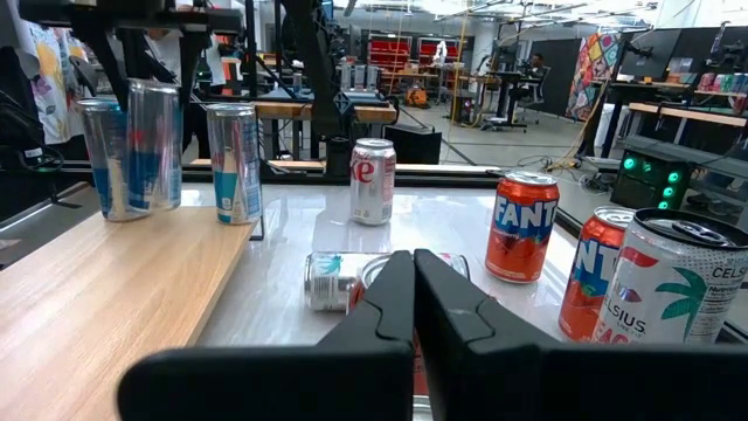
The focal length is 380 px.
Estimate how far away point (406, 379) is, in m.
0.038
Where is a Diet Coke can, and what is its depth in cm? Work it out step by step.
Position in the image: (372, 158)
Opposite edges: (373, 139), (373, 223)
Size in pixels = 223 - 139 = 84 px
Physical size ≈ 12.4 cm
Distance from the camera = focal length × physical size / size in pixels = 380 × 12.4 / 84 = 56.1 cm
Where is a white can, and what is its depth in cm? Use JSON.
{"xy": [681, 267], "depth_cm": 19.8}
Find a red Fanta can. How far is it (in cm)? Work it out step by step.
Position in the image: (528, 188)
Opposite edges: (511, 281), (532, 172)
Size in pixels = √((532 - 511)² + (281 - 172)²) = 111 px
Physical size ≈ 12.6 cm
Distance from the camera = focal length × physical size / size in pixels = 380 × 12.6 / 111 = 43.1 cm
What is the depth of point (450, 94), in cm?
451.5
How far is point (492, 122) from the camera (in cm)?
439.6
